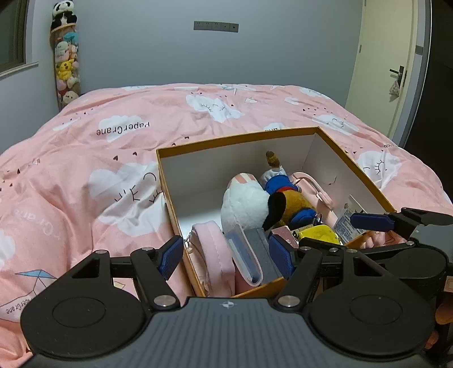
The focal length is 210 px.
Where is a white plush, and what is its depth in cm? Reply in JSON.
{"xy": [244, 206], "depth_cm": 28.1}
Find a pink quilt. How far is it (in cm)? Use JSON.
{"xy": [81, 187], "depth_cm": 30.6}
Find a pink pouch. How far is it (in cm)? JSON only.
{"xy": [208, 249], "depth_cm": 18.5}
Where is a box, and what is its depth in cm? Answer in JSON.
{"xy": [195, 173], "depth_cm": 34.5}
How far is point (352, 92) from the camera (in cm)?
208.7
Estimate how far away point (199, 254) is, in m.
0.19
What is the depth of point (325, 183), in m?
0.39
